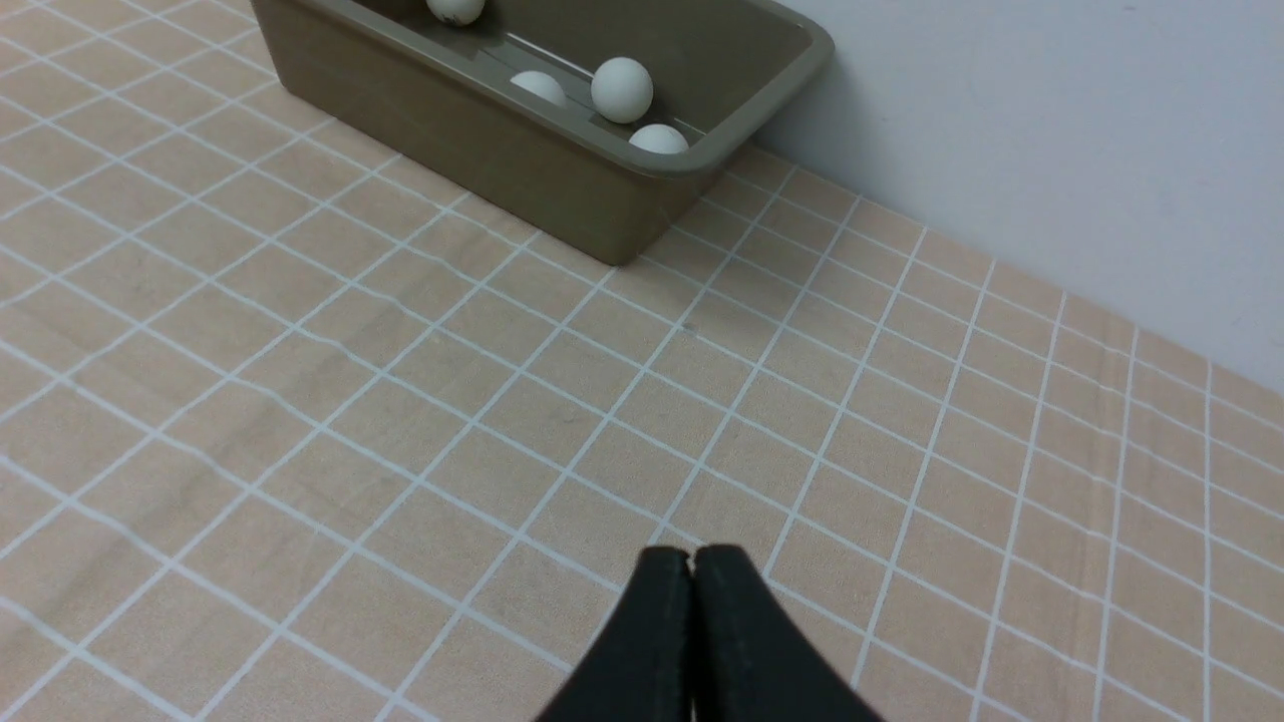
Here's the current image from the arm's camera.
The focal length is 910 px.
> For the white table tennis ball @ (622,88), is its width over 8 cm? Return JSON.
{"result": false}
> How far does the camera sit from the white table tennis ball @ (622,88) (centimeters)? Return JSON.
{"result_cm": 58.1}
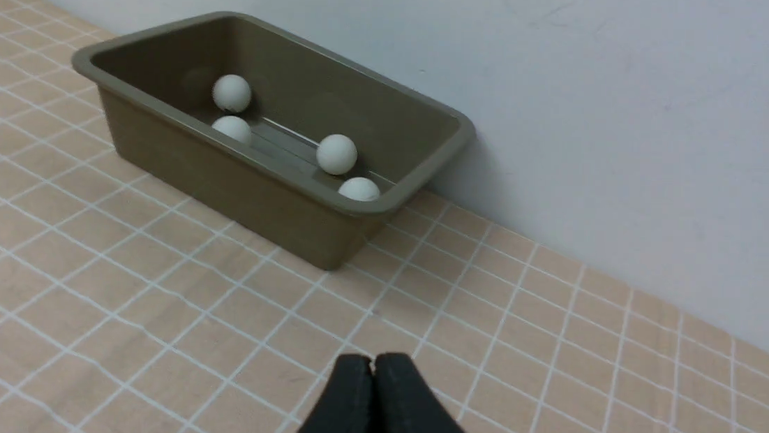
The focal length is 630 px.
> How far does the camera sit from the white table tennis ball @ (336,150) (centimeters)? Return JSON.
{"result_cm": 61.7}
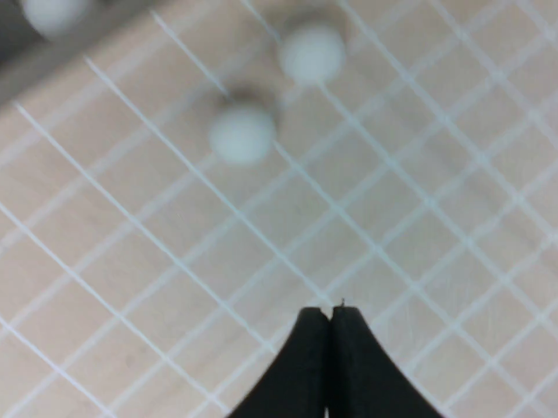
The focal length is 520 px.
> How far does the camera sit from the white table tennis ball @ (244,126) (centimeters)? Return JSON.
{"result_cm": 33.1}
